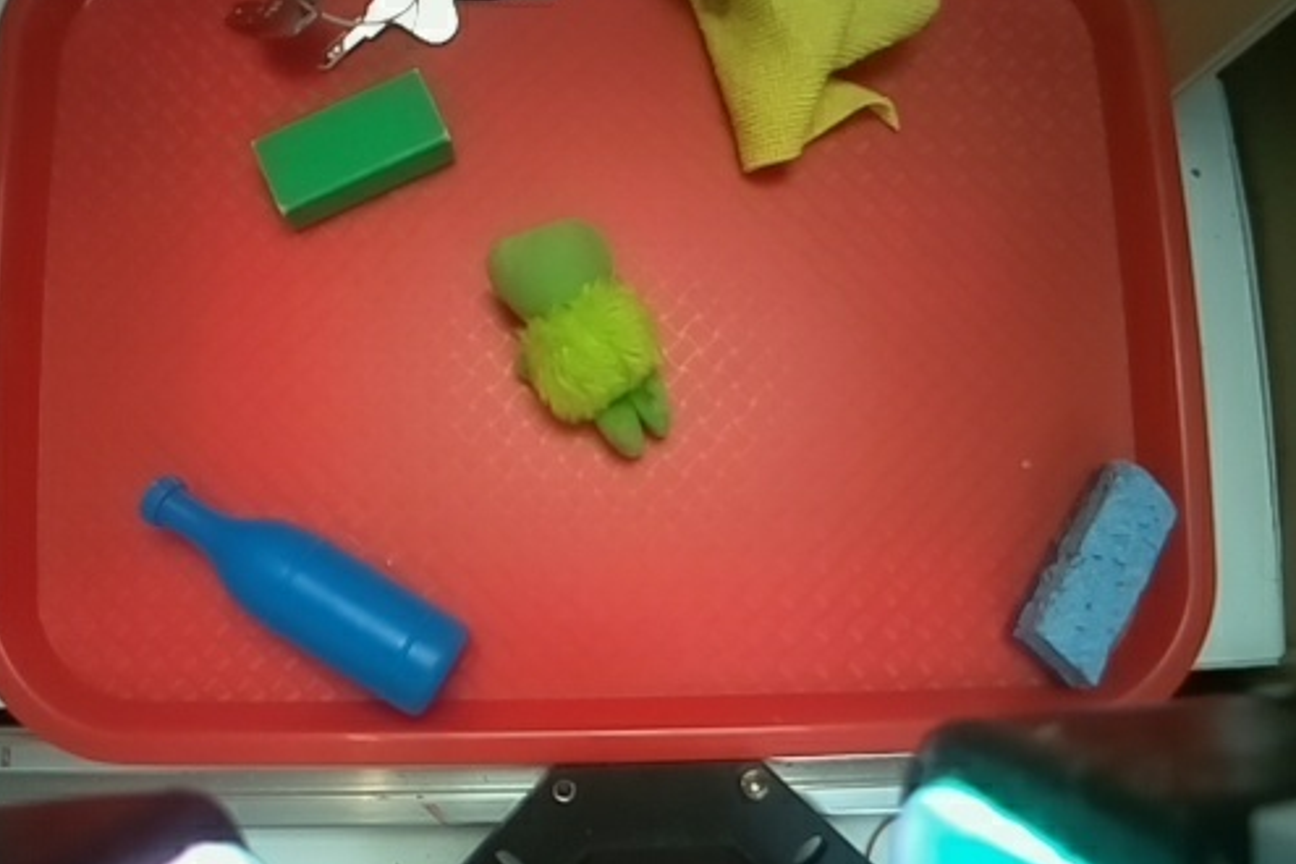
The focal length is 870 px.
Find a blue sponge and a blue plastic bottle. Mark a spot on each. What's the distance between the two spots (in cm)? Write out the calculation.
Blue sponge: at (1100, 572), depth ≈ 27.0 cm
Blue plastic bottle: at (310, 595), depth ≈ 25.9 cm
Gap in the image plane ≈ 24.7 cm
Depth gap = 27.0 - 25.9 = 1.1 cm
Straight-line distance = √(gap in the image plane² + depth gap²) = √(24.7² + 1.1²) = 24.7 cm
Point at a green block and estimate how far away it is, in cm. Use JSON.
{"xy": [352, 145], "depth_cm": 28.0}
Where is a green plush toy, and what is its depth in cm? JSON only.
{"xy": [579, 336], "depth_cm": 25.8}
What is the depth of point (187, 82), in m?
0.292
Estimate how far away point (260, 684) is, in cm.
28.0
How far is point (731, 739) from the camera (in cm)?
26.6
